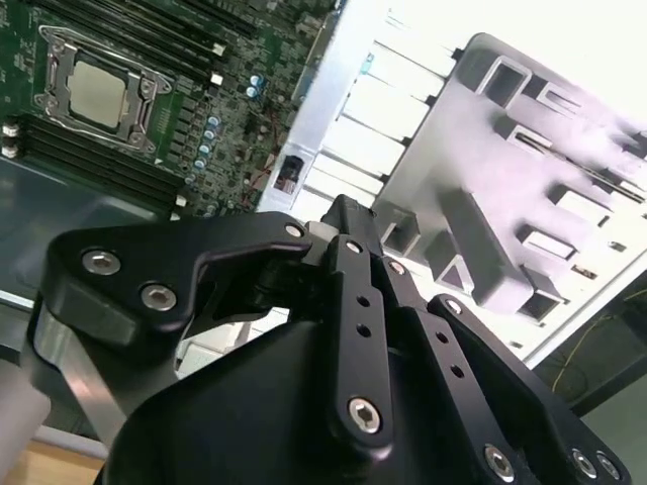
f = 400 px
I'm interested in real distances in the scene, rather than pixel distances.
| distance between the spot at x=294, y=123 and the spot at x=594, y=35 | 27.7cm |
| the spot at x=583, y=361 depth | 167.3cm |
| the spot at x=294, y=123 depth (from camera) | 18.2cm |
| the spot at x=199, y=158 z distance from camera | 35.1cm |
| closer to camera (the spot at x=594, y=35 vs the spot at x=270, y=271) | the spot at x=270, y=271 |
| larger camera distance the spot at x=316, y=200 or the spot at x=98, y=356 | the spot at x=316, y=200 |
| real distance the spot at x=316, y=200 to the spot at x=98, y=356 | 32.8cm |
